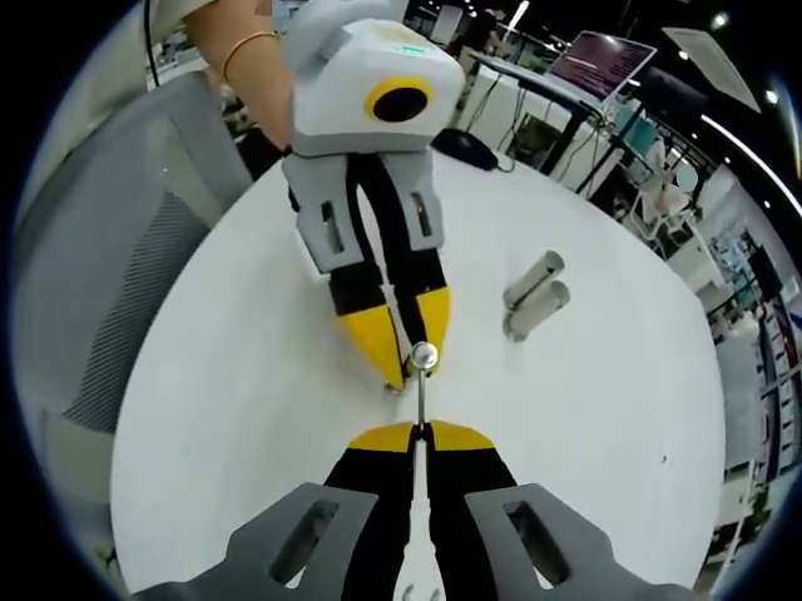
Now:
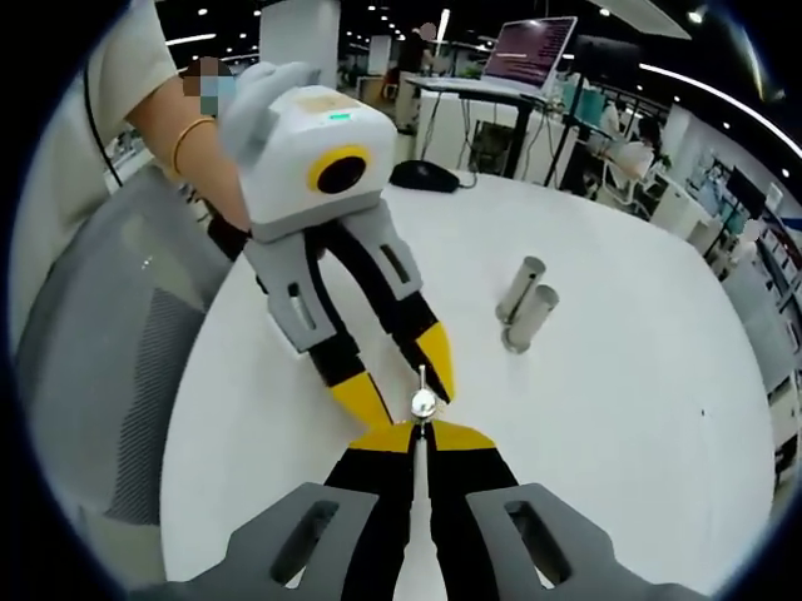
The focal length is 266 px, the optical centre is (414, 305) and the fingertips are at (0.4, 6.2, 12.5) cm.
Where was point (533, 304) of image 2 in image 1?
[543, 297]
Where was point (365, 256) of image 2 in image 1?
[394, 198]
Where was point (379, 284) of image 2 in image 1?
[399, 230]
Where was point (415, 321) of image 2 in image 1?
[423, 278]
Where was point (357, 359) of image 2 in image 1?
[380, 291]
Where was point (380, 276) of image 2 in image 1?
[402, 221]
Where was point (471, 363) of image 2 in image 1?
[468, 338]
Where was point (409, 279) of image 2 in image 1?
[430, 234]
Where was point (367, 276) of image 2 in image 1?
[390, 219]
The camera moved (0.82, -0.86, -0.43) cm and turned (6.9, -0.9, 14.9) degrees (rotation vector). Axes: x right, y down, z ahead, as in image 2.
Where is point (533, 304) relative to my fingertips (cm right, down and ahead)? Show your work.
In image 1: (543, 297)
Lens distortion: too large to triangulate
Depth: about 17.7 cm
Right of the camera: about 8.5 cm
Down from the camera: about -0.1 cm
Offset = (right, down, depth) - fingertips = (8.5, -0.1, 17.7) - (0.4, 6.2, 12.5) = (8.1, -6.3, 5.2) cm
If I closed now, would that point be between the fingertips? no
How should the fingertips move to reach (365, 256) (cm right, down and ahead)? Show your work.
In image 1: (394, 198)
Lens distortion: too large to triangulate
Depth: about 14.2 cm
Right of the camera = (x - centre x) * depth / focal length = (365 - 414) * 14.2 / 266 = -2.6 cm
Down from the camera = (y - centre y) * depth / focal length = (256 - 305) * 14.2 / 266 = -2.6 cm
Offset = (right, down, depth) - fingertips = (-2.6, -2.6, 14.2) - (0.4, 6.2, 12.5) = (-3.0, -8.8, 1.7) cm
If I closed now, would that point be between the fingertips? no
